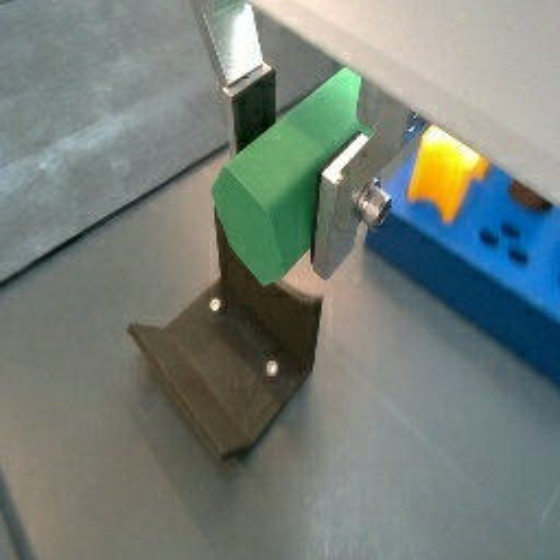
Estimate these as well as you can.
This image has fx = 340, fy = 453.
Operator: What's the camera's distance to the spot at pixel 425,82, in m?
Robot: roughly 0.07m
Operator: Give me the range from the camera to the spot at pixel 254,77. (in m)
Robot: roughly 0.14m
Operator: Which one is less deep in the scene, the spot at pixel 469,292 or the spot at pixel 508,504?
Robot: the spot at pixel 508,504
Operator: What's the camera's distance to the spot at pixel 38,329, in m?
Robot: roughly 0.32m
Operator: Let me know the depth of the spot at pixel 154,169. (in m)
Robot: roughly 0.43m
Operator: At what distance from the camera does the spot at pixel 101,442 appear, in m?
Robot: roughly 0.27m
